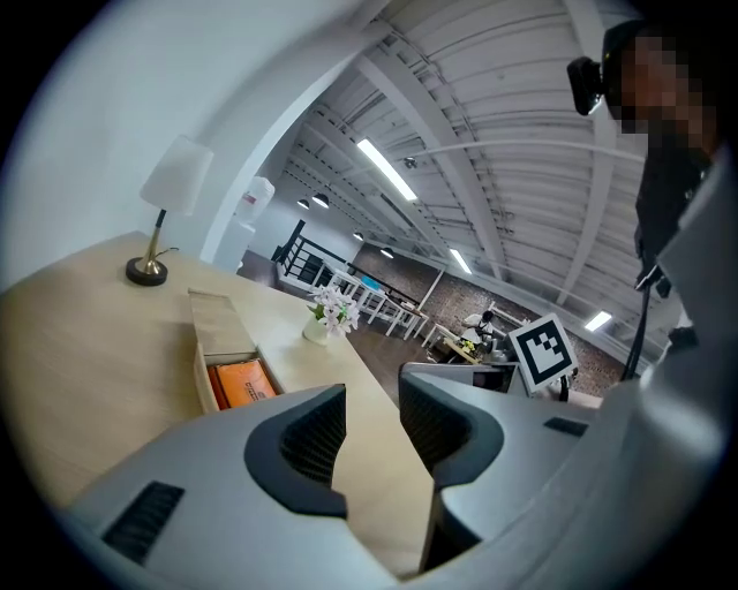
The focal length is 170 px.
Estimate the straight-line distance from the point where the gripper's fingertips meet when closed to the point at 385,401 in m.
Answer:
0.471

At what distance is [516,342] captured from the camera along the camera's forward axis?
137 millimetres

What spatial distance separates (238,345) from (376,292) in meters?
3.310

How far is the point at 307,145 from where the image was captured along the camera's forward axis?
331.8 centimetres

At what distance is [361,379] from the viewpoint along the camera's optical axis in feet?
1.752

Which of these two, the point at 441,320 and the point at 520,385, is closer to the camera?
the point at 520,385

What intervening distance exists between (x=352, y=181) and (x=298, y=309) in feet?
14.851

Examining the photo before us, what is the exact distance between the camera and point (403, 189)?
2287 millimetres

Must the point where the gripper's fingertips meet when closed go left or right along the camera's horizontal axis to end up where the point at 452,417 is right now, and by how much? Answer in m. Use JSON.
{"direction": "right", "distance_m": 0.029}

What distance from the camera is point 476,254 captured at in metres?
3.886

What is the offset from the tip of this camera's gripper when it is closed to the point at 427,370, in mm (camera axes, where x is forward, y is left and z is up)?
(52, -49, -24)

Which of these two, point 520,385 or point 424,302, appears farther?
point 424,302

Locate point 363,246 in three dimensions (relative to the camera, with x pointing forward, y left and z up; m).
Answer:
(5.619, 0.228, 1.571)

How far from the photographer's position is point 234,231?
1255mm

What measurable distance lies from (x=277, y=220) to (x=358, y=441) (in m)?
5.576

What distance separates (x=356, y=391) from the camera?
1.534 feet

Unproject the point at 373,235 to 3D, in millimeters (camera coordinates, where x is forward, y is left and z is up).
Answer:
(5210, -72, 1790)

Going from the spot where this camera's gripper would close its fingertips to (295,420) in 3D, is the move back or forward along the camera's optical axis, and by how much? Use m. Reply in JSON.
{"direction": "back", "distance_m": 0.047}

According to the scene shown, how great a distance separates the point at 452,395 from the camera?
0.073 metres

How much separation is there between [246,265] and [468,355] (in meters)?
4.210

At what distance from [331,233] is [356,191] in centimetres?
144.0

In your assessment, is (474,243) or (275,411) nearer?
(275,411)

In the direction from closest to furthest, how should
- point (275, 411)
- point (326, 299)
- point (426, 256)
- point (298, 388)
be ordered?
point (275, 411), point (298, 388), point (326, 299), point (426, 256)

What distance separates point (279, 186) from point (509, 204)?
5541mm

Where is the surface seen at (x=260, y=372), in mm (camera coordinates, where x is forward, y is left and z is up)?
(245, 183, -132)

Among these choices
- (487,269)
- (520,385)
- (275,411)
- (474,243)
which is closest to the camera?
(275,411)

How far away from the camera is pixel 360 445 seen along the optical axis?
0.296 meters
